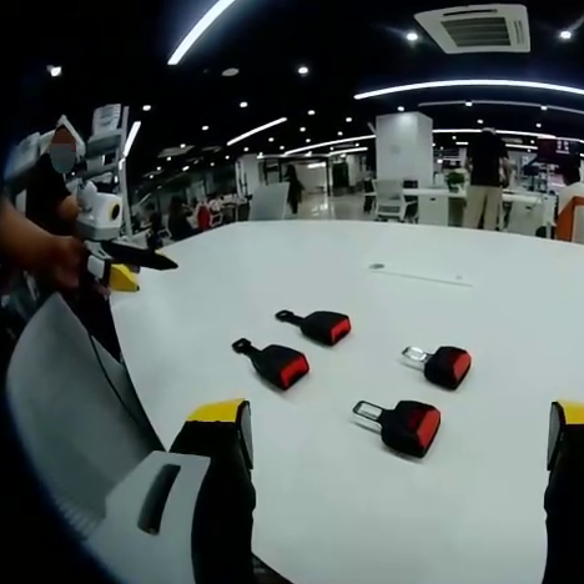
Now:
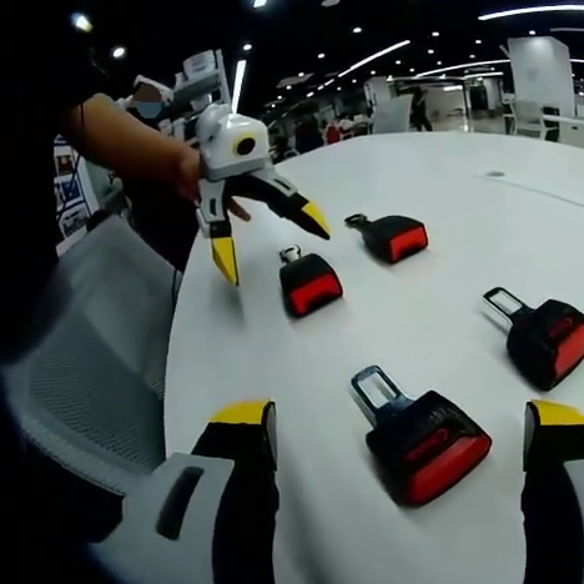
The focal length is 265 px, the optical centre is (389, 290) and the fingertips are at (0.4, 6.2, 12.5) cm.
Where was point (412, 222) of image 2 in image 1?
[338, 315]
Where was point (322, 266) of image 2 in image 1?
[291, 351]
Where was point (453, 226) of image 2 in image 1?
[360, 313]
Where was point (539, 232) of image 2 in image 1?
[421, 309]
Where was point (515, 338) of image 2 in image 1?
[428, 368]
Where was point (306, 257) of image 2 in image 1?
[271, 347]
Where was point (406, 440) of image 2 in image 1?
[404, 419]
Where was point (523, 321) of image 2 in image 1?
[429, 360]
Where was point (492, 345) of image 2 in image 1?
[416, 377]
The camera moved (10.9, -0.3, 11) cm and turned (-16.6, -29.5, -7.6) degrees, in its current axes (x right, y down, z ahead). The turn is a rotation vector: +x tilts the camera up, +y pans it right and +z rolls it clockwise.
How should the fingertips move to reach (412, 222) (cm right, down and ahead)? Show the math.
In image 1: (338, 315)
Lens distortion: small
Corrected for the turn = (338, 315) rotated by (16.6, 29.5, 7.6) degrees = (482, 238)
Disparity in x = 482 - 412 = 70 px
Pixels from centre = 482 - 389 = 93 px
Depth = (focal length * move right - pixels from centre * move ahead) / disparity = (265 * 10.9 - 93 * 11) / 70 = (2888.5 - 1023) / 70 = 1865.5 / 70 = 26.6 cm
Right of the camera ~ 2.4 cm
Down from the camera ~ -7.0 cm
From the fingertips = (right, down, depth) - fingertips = (2.4, -7.0, 26.6) - (0.4, 6.2, 12.5) = (2.0, -13.2, 14.1) cm
Between the fingers? no
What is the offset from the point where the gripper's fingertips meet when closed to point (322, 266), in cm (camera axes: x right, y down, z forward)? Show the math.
In image 1: (291, 351)
Lens distortion: small
Corrected for the turn = (291, 351) rotated by (16.6, 29.5, 7.6) degrees = (431, 267)
Disparity in x = 431 - 322 = 109 px
Pixels from centre = 431 - 389 = 42 px
Depth = (focal length * move right - pixels from centre * move ahead) / disparity = (265 * 10.9 - 42 * 11) / 109 = (2888.5 - 462) / 109 = 2426.5 / 109 = 22.3 cm
Right of the camera ~ -5.8 cm
Down from the camera ~ -2.0 cm
From the fingertips = (right, down, depth) - fingertips = (-5.8, -2.0, 22.3) - (0.4, 6.2, 12.5) = (-6.2, -8.2, 9.8) cm
Between the fingers? no
